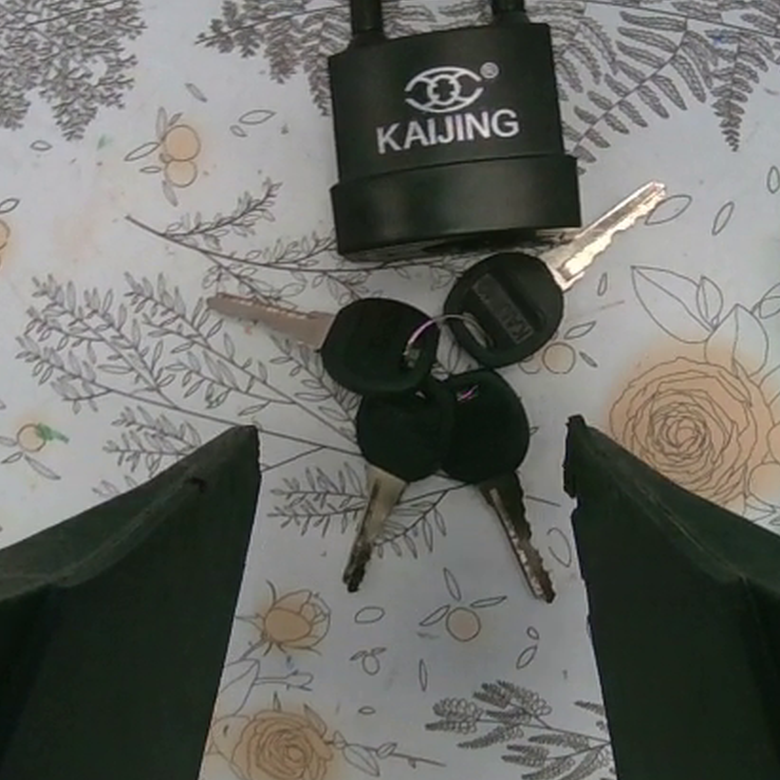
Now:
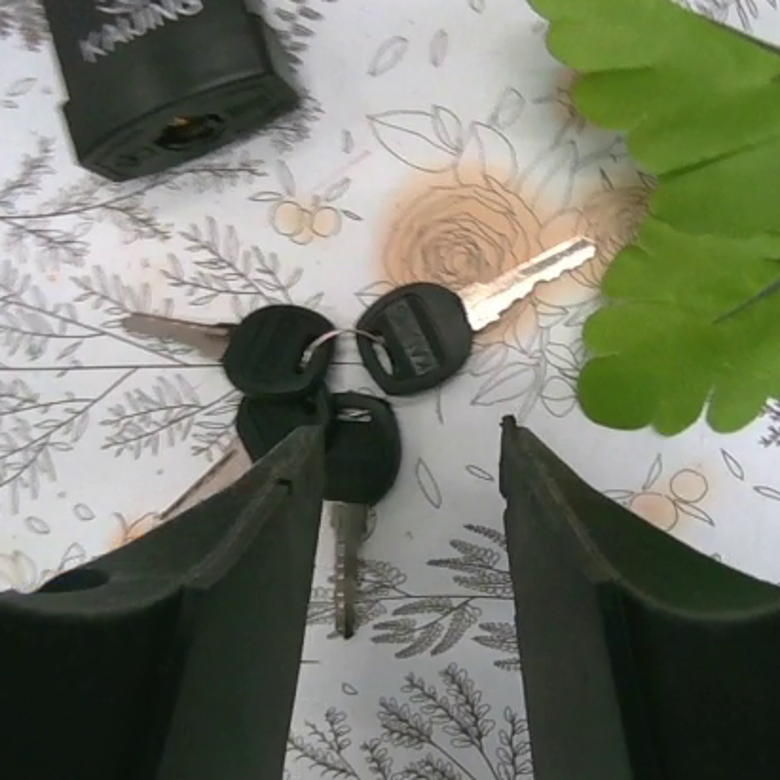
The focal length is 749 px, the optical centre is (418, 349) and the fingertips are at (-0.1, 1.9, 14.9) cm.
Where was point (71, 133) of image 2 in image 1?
[334, 217]
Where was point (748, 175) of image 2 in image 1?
out of view
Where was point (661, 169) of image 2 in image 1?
out of view
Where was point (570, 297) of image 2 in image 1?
out of view
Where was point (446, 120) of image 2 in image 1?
[710, 293]
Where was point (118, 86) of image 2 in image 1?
[416, 196]
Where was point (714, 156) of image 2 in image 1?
out of view
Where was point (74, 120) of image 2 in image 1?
[342, 207]
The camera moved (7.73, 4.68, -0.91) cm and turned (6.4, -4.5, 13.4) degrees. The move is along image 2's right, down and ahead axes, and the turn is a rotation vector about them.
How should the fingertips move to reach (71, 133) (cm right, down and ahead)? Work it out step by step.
Match in image 1: (334, 217)
Lens distortion: small
With the camera's turn undone = (334, 217) rotated by (-6.4, 4.5, -13.4) degrees = (375, 318)
Parallax in x = 375 - 71 = 304 px
Pixels from centre = 375 - 418 = -43 px
Depth = (focal length * move right - pixels from centre * move ahead) / parallax = (749 * 7.73 - (-43) * (-0.91)) / 304 = (5789.77 - 39.13) / 304 = 5750.64 / 304 = 18.9 cm
Right of the camera ~ -8.9 cm
Down from the camera ~ -5.5 cm
Offset = (right, down, depth) - fingertips = (-8.9, -5.5, 18.9) - (-0.1, 1.9, 14.9) = (-8.8, -7.4, 4.0) cm
Would the fingertips close on that exact spot? no
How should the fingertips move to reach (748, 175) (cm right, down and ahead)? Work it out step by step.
Match in image 1: out of view, so can't triangulate
Depth ~ 15.4 cm
Right of the camera = (x - centre x) * depth / focal length = (748 - 418) * 15.4 / 749 = 6.8 cm
Down from the camera = (y - centre y) * depth / focal length = (175 - 349) * 15.4 / 749 = -3.6 cm
Offset = (right, down, depth) - fingertips = (6.8, -3.6, 15.4) - (-0.1, 1.9, 14.9) = (6.9, -5.5, 0.5) cm
Would the fingertips close on that exact spot? no
